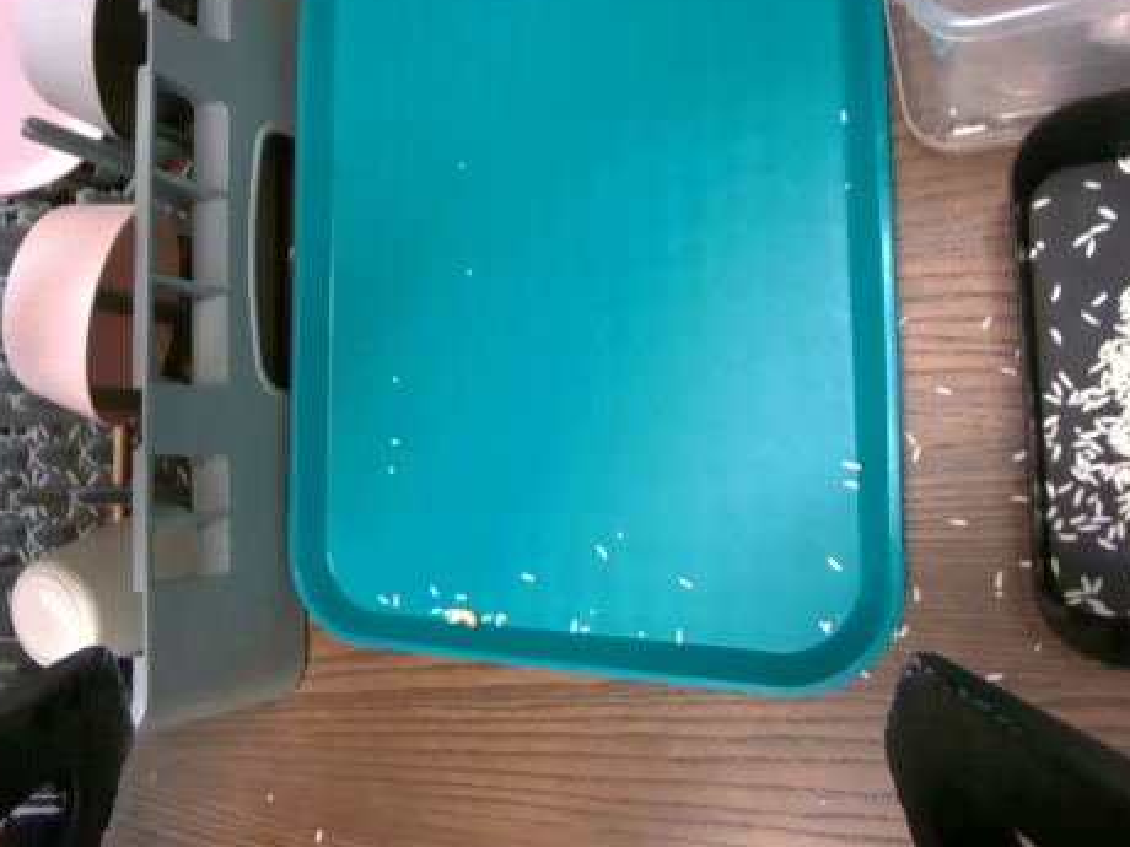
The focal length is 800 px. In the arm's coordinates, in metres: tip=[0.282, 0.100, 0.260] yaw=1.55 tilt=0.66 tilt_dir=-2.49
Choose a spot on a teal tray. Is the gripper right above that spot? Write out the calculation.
Teal tray: pixel (595, 332)
Going straight down, the gripper lands at: (783, 525)
Error right in the picture ≈ -0.083 m
Error up in the picture ≈ 0.087 m
Picture right, in the arm's axes = (cos(yaw), sin(yaw)) = (cos(1.55), sin(1.55)) = (0.021, 1.000)
Picture up, in the arm's axes = (-sin(yaw), cos(yaw)) = (-1.000, 0.021)
Move = error right * picture right + error up * picture up = -0.083 * (0.021, 1.000) + 0.087 * (-1.000, 0.021) = (-0.089, -0.081) m
Target = tip + move = (0.282, 0.100) + (-0.089, -0.081) = (0.193, 0.019) m
Distance to move = sqrt((-0.089)^2 + (-0.081)^2) = 0.120 m
Lined up (within 0.02 m)? 0.120 >= 0.02, so no
